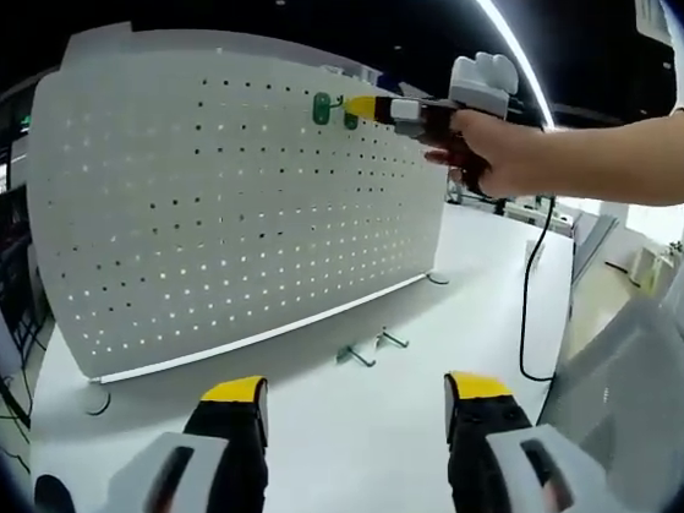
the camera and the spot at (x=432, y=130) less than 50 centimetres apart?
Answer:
yes
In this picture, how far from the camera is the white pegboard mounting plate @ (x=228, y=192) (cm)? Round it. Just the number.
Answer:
26
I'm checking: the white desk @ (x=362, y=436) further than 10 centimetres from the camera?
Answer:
yes
